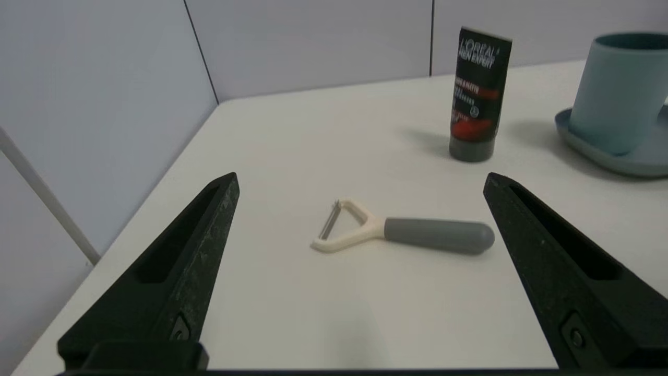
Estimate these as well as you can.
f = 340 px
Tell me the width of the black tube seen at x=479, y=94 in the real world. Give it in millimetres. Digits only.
51

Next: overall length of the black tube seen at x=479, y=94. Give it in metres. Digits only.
0.127

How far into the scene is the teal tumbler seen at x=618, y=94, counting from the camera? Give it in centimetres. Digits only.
30.6

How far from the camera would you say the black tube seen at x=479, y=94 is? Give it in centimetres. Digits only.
31.8

